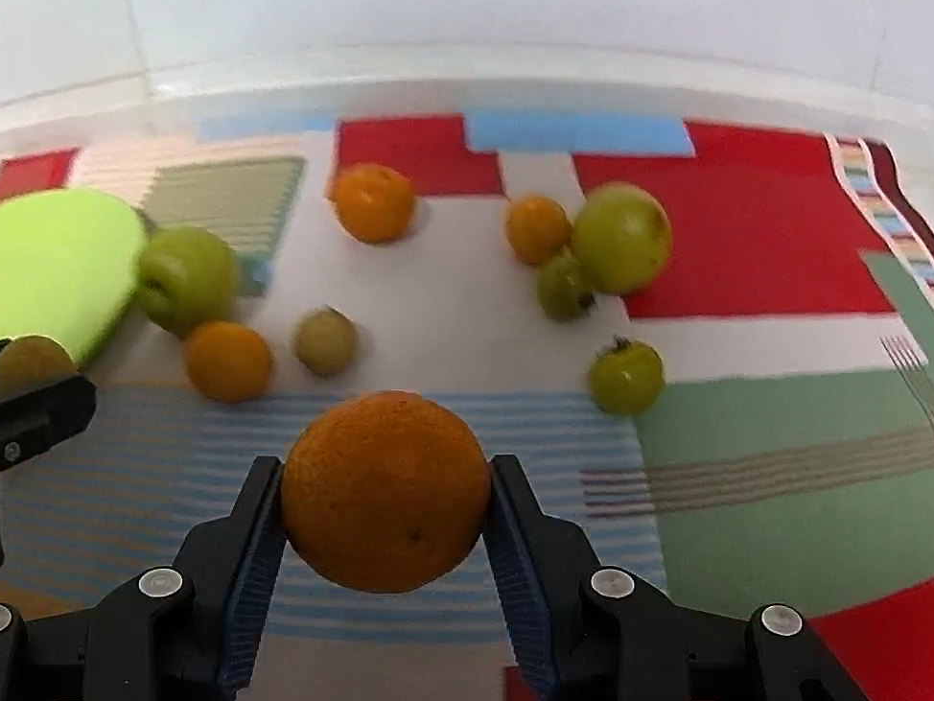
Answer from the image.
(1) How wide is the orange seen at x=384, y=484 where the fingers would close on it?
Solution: 1.5 inches
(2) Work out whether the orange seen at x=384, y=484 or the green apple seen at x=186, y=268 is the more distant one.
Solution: the green apple
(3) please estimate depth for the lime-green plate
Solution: 12.2 inches
